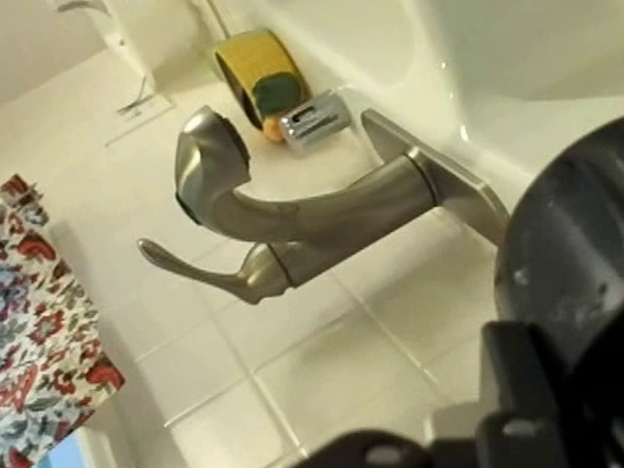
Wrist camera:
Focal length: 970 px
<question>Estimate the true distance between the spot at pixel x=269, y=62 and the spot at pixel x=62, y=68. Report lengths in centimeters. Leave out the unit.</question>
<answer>64.5</answer>
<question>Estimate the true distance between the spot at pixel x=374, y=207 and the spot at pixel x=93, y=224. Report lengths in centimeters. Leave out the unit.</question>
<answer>46.0</answer>
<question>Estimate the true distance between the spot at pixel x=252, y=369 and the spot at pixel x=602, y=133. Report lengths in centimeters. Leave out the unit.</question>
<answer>65.0</answer>
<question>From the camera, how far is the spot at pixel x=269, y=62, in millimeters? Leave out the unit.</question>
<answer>1062</answer>
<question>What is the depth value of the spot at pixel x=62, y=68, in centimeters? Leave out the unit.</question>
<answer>159.6</answer>
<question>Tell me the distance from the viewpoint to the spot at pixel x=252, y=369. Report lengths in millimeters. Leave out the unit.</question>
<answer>809</answer>
